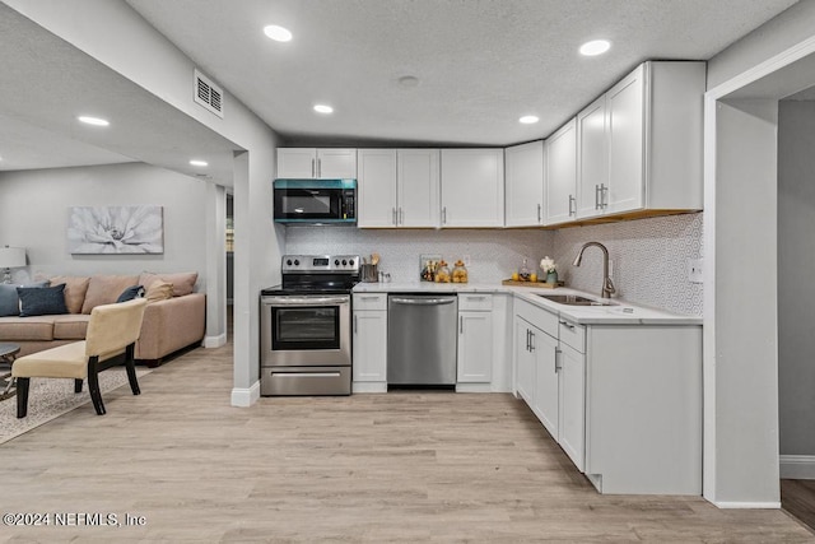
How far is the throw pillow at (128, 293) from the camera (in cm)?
447.3
